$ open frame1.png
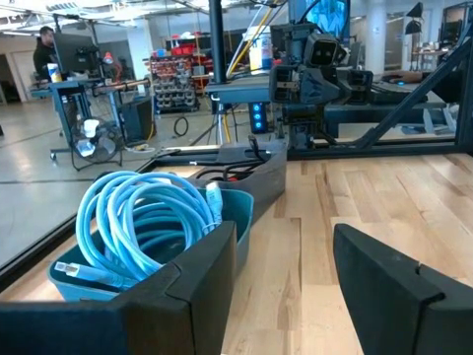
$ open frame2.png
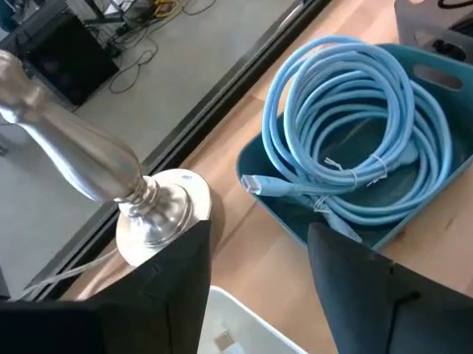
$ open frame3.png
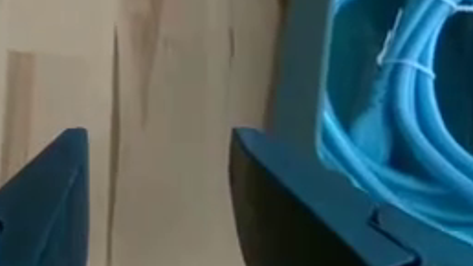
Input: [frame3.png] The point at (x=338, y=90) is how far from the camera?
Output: 29 cm
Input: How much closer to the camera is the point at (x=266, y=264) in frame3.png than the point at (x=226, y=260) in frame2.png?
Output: 23 cm
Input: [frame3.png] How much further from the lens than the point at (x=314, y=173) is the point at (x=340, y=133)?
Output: 16 cm
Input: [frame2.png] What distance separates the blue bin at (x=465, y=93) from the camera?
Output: 28 cm
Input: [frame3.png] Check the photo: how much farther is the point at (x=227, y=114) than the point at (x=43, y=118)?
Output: 4 cm
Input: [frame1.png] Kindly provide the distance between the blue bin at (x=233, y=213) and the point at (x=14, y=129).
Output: 476 cm
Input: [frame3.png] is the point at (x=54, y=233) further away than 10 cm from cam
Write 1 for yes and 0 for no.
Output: 0
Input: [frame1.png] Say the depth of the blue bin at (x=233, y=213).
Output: 39 cm
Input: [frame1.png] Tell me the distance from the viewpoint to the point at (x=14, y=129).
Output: 418 cm
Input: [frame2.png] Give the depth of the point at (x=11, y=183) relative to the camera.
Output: 226 cm
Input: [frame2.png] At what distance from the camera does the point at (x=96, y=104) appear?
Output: 239 cm
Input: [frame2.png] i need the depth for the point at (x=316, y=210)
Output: 30 cm
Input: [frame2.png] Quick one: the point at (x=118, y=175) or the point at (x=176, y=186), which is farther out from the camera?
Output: the point at (x=176, y=186)
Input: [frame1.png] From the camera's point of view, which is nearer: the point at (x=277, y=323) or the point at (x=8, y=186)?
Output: the point at (x=277, y=323)
